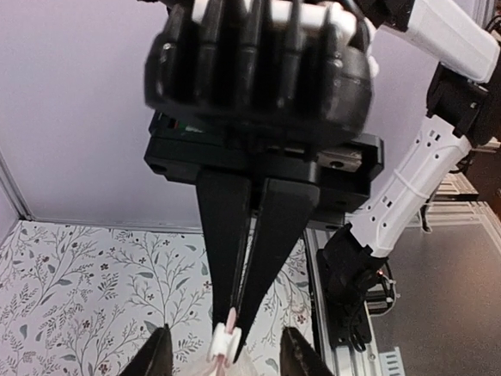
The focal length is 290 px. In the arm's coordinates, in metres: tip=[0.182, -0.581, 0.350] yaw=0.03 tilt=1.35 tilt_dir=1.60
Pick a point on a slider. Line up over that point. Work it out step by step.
Slider: pixel (227, 339)
Spot straight below the gripper: (226, 339)
Error right in the picture: about 0.001 m
Error up in the picture: about 0.001 m
Picture right, in the arm's axes = (cos(yaw), sin(yaw)) = (cos(0.03), sin(0.03)) = (1.000, 0.030)
Picture up, in the arm's axes = (-sin(yaw), cos(yaw)) = (-0.030, 1.000)
Move = error right * picture right + error up * picture up = 0.001 * (1.000, 0.030) + 0.001 * (-0.030, 1.000) = (0.001, 0.001) m
New position = tip + move = (0.182, -0.581) + (0.001, 0.001) = (0.183, -0.580) m
Distance to move = sqrt(0.001^2 + 0.001^2) = 0.001 m
Lined up to begin with (within 0.02 m)? 0.001 < 0.02, so yes
